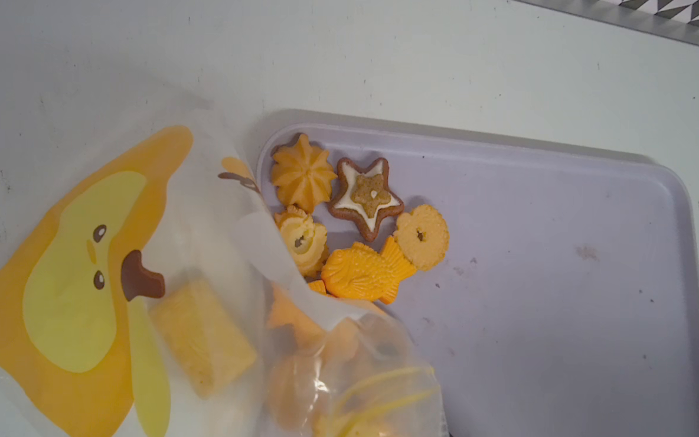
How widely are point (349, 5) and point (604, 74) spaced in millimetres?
258

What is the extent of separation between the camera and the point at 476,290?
301 millimetres

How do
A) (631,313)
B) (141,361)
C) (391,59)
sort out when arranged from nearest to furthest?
(141,361) < (391,59) < (631,313)

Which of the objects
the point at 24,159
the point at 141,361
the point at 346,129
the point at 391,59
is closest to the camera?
the point at 141,361

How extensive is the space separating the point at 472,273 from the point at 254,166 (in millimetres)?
173

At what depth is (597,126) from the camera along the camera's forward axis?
0.40 metres

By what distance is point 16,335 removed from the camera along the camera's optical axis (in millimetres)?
169

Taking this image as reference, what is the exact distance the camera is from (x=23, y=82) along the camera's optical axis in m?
0.21

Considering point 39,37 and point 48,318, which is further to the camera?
point 39,37

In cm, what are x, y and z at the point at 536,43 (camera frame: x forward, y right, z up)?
(38.8, 16.1, 14.2)

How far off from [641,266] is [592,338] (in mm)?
88

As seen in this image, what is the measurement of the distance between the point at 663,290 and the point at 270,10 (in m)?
0.40

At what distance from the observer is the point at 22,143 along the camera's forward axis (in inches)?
8.07

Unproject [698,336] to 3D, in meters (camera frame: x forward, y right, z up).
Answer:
(0.378, 0.306, -0.101)

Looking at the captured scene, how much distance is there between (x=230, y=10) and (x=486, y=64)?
0.21 meters

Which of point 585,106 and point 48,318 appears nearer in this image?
point 48,318

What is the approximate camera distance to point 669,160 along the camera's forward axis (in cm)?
42.8

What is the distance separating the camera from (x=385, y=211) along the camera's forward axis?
0.27 meters

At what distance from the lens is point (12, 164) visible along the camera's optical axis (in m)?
0.20

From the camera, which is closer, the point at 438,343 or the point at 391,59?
the point at 438,343

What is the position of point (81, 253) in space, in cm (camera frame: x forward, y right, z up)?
(17.6, -12.9, -1.6)

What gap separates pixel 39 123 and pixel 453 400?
30.5 cm

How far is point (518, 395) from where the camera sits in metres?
0.30
